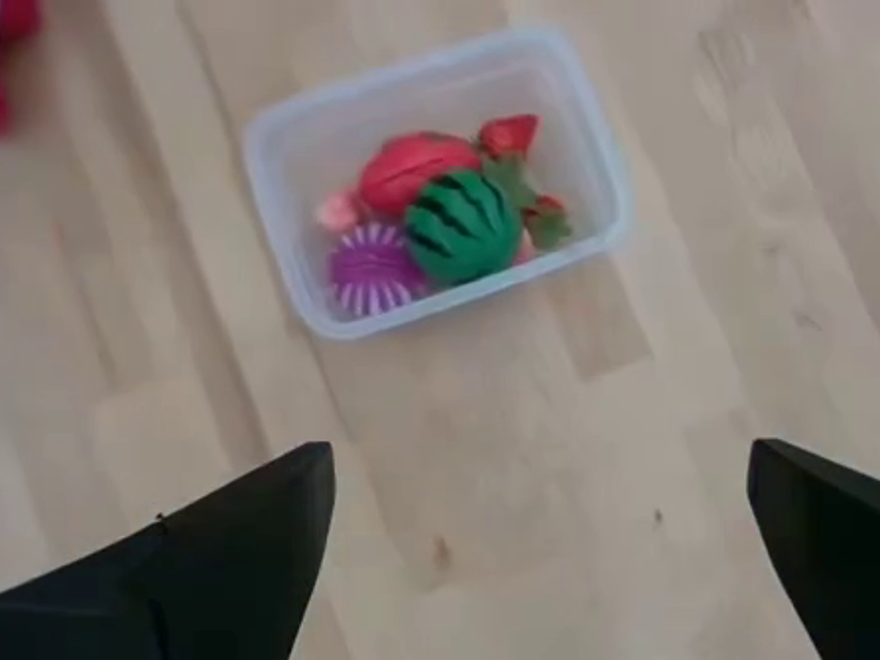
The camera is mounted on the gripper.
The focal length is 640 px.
Along the viewing direction, how far away is the green striped watermelon ball located at column 461, row 223? Round it. Write numbers in words.
Answer: Thirty-one centimetres
How far are the pincers' tips from the purple striped ball located at column 371, row 266? Round it. Write numbers in words.
Answer: Twenty-six centimetres
I'm trying to aim at the green striped watermelon ball located at column 461, row 223 — tell me the sideways and up/down shift. Round it. Write numbers in words.
Answer: Left two centimetres, then up one centimetre
